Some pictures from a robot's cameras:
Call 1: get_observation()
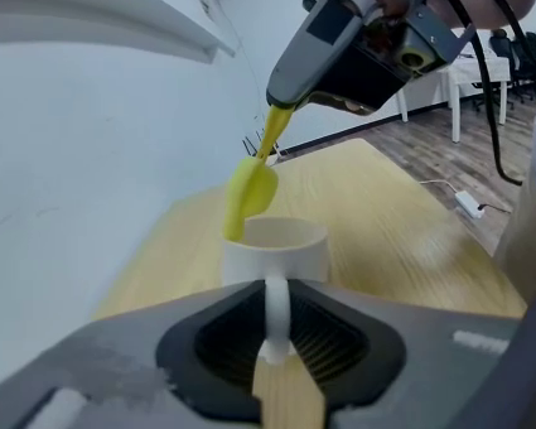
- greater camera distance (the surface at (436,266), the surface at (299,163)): the surface at (299,163)
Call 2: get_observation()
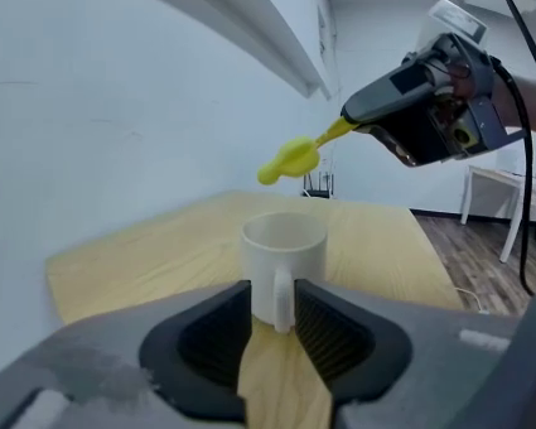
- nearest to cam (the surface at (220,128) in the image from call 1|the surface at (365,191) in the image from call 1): the surface at (365,191) in the image from call 1
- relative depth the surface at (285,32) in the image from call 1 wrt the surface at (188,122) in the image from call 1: 70.7 centimeters
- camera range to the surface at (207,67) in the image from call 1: 116.5 centimeters
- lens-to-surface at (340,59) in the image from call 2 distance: 178.2 centimeters
